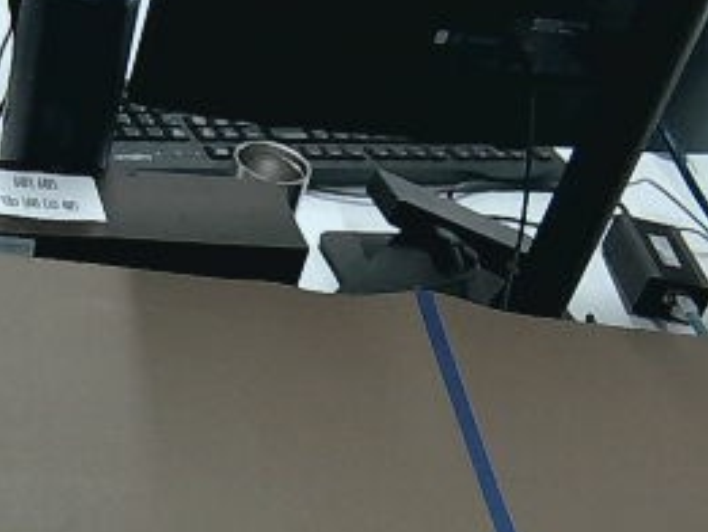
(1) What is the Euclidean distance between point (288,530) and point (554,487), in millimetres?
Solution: 149
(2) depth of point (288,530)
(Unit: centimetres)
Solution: 53.0
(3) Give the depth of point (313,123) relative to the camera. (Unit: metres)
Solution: 0.777
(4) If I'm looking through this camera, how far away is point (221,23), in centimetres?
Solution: 71.3
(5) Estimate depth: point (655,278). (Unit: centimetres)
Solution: 95.8
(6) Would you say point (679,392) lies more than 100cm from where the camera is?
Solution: No
